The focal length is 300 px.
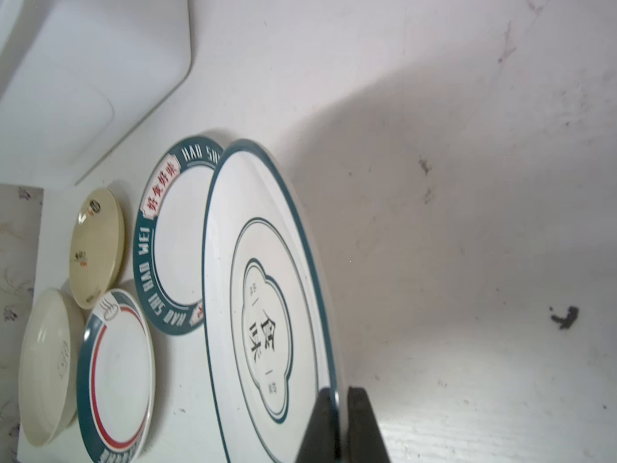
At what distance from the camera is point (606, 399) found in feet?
0.390

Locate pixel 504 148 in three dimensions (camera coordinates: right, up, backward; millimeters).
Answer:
(109, 43, -156)

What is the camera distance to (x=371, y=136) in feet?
0.681

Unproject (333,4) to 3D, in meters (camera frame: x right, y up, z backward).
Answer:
(0.021, 0.174, -0.245)

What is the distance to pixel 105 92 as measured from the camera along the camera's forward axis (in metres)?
0.356

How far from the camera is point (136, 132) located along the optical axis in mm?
432

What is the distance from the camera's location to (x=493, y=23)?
6.59 inches

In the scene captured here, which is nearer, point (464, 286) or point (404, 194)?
point (464, 286)

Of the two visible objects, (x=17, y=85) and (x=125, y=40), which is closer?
(x=125, y=40)

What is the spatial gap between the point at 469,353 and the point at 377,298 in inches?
2.34

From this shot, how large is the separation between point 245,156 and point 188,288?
20.2 centimetres

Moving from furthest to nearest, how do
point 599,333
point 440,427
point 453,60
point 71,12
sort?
1. point 71,12
2. point 453,60
3. point 440,427
4. point 599,333

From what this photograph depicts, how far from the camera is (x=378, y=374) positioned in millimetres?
184

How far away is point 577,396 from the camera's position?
0.410 feet

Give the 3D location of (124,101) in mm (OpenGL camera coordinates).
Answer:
(-215, 144, -375)

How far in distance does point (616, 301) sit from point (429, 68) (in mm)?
156

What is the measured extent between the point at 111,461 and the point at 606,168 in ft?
1.579

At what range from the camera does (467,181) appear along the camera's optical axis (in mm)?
166

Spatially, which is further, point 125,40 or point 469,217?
point 125,40

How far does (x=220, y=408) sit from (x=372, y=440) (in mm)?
163

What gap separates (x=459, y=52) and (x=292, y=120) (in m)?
0.133

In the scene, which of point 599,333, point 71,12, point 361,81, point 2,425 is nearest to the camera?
point 599,333

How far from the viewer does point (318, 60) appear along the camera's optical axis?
0.247 m
